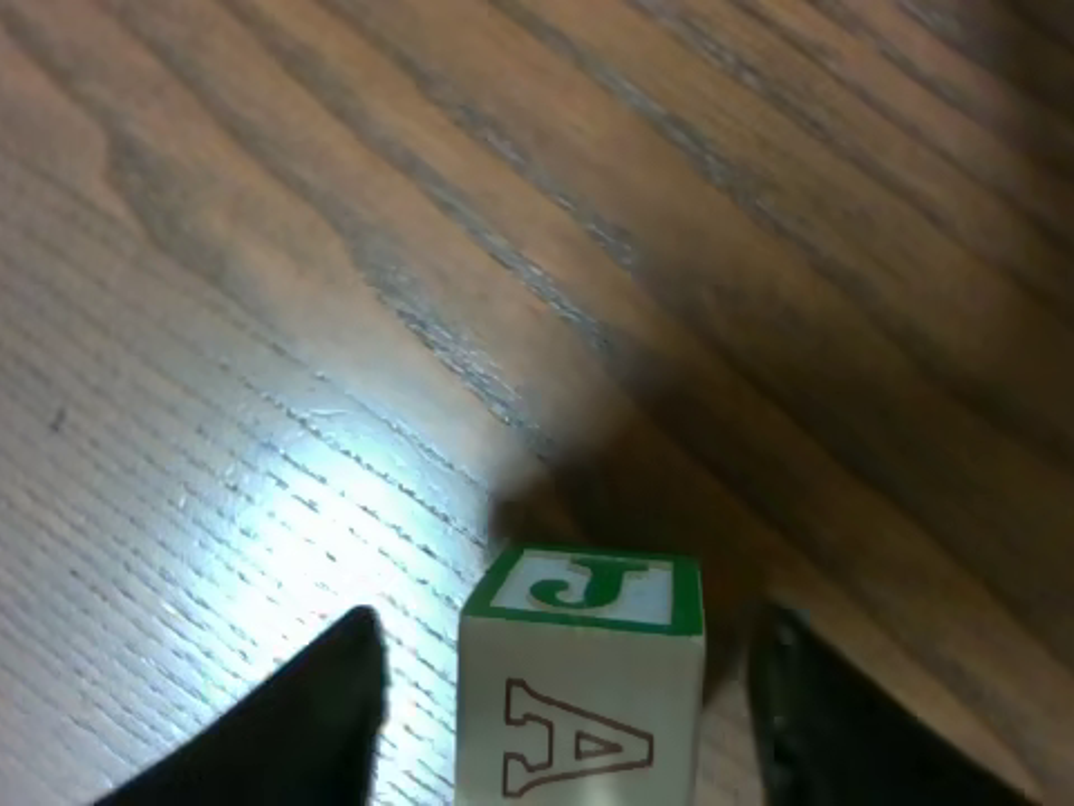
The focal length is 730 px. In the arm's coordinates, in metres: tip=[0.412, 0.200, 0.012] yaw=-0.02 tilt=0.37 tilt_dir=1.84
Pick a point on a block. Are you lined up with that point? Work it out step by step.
Block: at (582, 686)
Where the gripper would land: (551, 666)
Offset right in the image ~ 0.006 m
Offset up in the image ~ 0.004 m
Image right, in the arm's axes = (cos(yaw), sin(yaw)) = (cos(-0.02), sin(-0.02)) = (1.000, -0.020)
Image up, in the arm's axes = (-sin(yaw), cos(yaw)) = (0.020, 1.000)
Move = offset right * image right + offset up * image up = 0.006 * (1.000, -0.020) + 0.004 * (0.020, 1.000) = (0.006, 0.004) m
New position = tip + move = (0.412, 0.200) + (0.006, 0.004) = (0.418, 0.204) m
Distance to move = sqrt(0.006**2 + 0.004**2) = 0.007 m
Lined up (within 0.02 m)? 0.007 < 0.02, so yes
